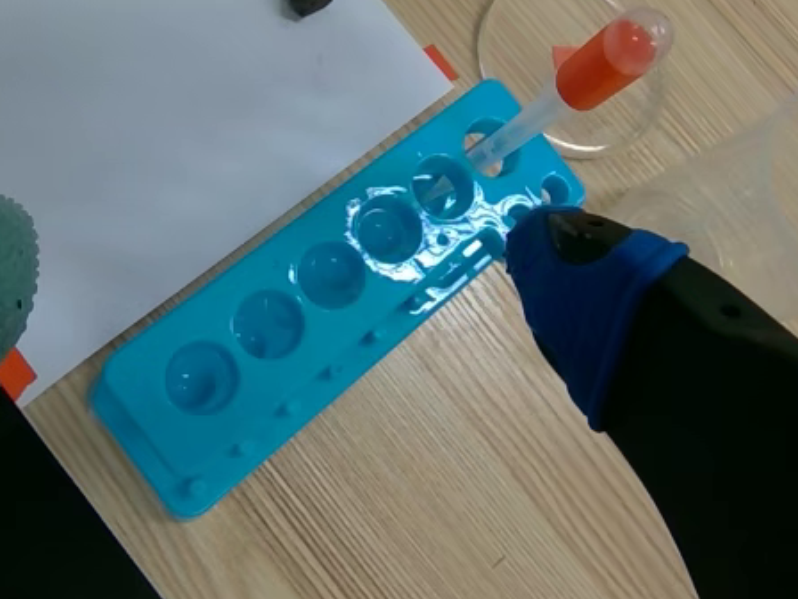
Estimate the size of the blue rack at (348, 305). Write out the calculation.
Real size ≈ 14.3 cm
Edges: (127, 457), (478, 174)
Size in the image = sqrt((478 - 127)^2 + (457 - 174)^2) = 451 px
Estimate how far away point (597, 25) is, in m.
0.336
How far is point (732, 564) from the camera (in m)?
0.076
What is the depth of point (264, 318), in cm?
19.8
